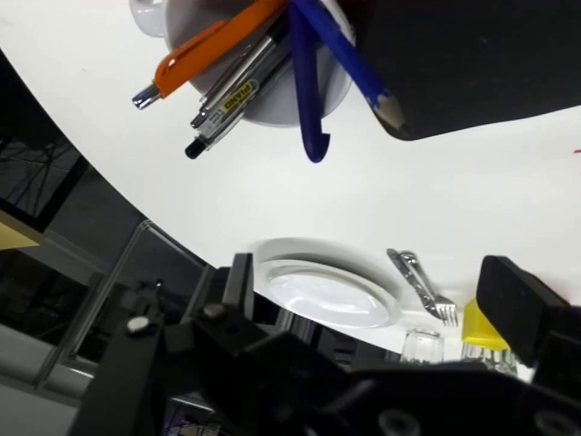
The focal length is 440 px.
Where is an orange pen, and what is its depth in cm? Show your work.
Pixel: (223, 45)
Endpoints: (207, 29), (224, 54)
Span in the image = √((224 - 207)² + (54 - 29)²) = 30 px
Physical span ≈ 1.3 cm
Depth = focal length · physical span / span in the image = 440 · 1.3 / 30 = 19.1 cm
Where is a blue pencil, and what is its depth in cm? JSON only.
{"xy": [347, 60], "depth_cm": 15.7}
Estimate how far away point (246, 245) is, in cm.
62.7
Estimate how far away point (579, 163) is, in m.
0.331
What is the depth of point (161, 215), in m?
0.618
